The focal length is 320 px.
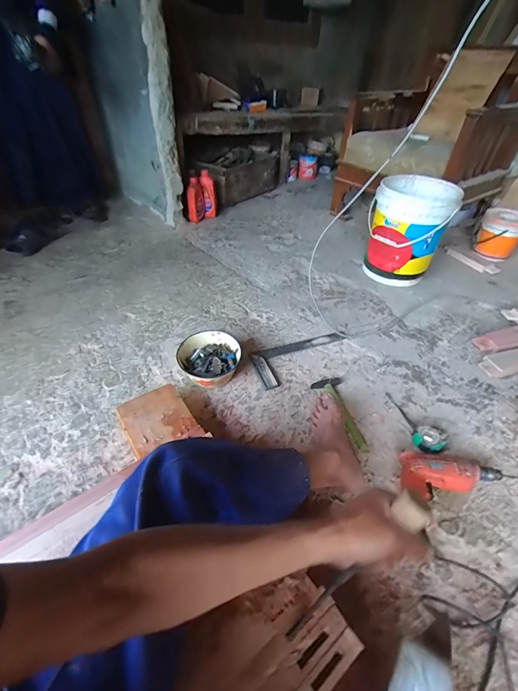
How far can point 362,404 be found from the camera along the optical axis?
919 mm

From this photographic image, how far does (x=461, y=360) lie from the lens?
107.1 centimetres

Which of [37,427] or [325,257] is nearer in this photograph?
[37,427]

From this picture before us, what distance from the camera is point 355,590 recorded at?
0.610m

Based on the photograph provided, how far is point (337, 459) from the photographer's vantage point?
0.691m

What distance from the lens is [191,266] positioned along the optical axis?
4.742ft

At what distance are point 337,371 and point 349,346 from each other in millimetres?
121

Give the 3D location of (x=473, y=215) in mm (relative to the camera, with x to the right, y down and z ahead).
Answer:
(1273, -771, 1912)

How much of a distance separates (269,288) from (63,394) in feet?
2.753

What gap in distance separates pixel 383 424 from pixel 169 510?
2.046ft

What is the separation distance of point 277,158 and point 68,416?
87.28 inches

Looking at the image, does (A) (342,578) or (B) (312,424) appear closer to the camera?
(A) (342,578)

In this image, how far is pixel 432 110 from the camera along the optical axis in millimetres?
1772

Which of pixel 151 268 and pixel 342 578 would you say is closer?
pixel 342 578

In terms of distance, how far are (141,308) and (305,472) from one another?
87.1 centimetres

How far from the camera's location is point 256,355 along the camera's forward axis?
1043 mm

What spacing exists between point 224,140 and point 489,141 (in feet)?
4.720

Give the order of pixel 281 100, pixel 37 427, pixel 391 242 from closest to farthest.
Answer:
pixel 37 427 → pixel 391 242 → pixel 281 100

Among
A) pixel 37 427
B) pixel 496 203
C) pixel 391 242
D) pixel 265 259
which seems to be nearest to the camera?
pixel 37 427

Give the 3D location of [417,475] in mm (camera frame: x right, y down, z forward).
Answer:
(349, 286, 711)

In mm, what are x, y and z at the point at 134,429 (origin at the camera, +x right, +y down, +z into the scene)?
(-297, 200, 771)

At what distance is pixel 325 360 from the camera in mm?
1045

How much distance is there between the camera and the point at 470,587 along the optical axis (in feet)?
2.067
